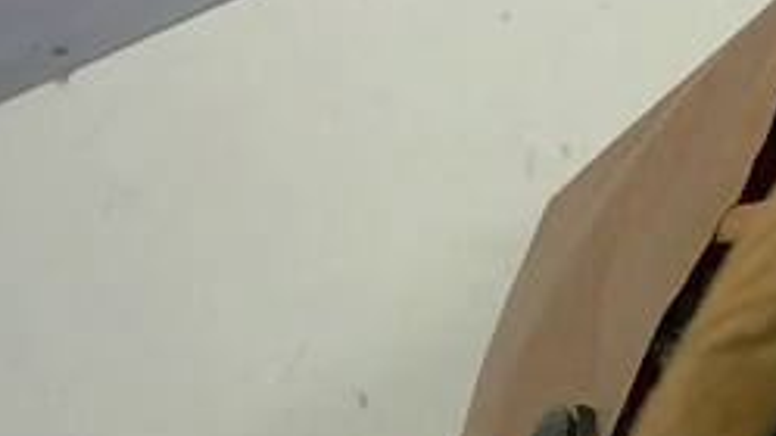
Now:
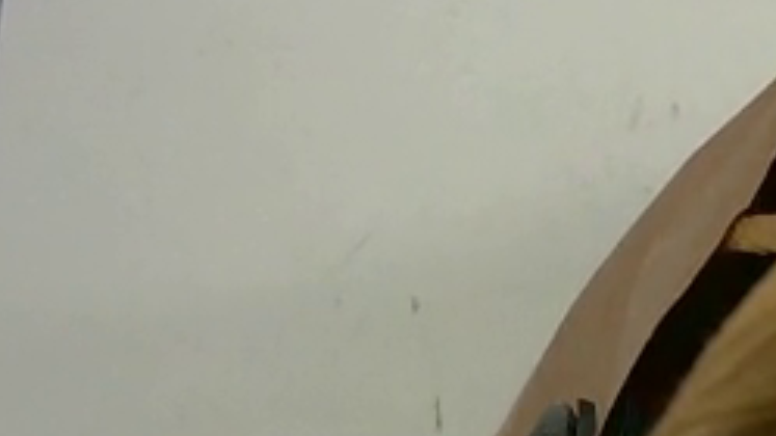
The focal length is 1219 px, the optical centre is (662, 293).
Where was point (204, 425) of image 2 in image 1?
out of view
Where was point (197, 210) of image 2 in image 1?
[139, 361]
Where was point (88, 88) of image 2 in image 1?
[11, 271]
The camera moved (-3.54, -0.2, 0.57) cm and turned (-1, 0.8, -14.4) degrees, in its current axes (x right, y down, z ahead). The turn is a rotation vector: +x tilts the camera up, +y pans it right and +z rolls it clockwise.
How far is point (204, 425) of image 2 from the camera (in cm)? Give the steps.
Same point in image 1: out of view, so can't triangulate
Depth by eye ≈ 48.5 cm
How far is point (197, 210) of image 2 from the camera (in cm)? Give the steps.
Same point in image 1: (139, 361)
Lens distortion: small
With the camera's turn undone = (139, 361) rotated by (1, -0.8, 14.4) degrees = (121, 205)
Parallax in x = 121 − 197 = -76 px
Pixels from centre = 121 − 662 = -541 px
Depth = (focal length × move right − pixels from centre × move ahead) ÷ parallax = (1219 × (-3.54) − (-541) × 0.57) ÷ (-76) = (-4315.26 − (-308.37)) ÷ (-76) = -4006.89 ÷ (-76) = 52.7 cm
